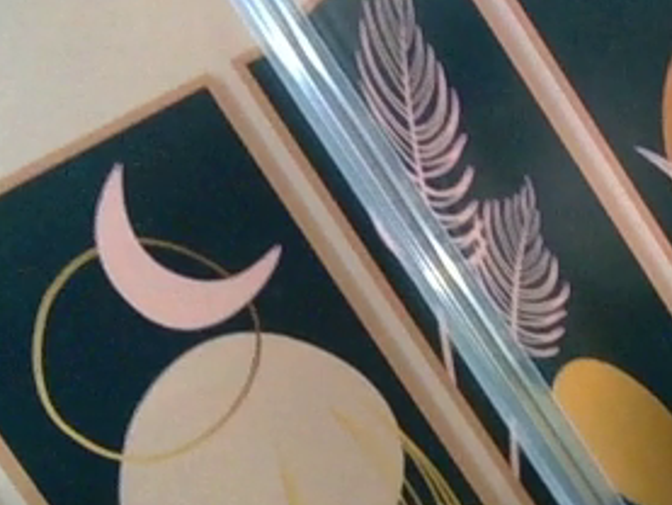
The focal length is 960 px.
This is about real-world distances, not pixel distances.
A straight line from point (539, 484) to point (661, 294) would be 0.301 m long.
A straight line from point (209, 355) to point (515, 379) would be 0.298 m long.
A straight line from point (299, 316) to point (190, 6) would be 0.308 m long.
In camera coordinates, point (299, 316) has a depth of 0.892 m.
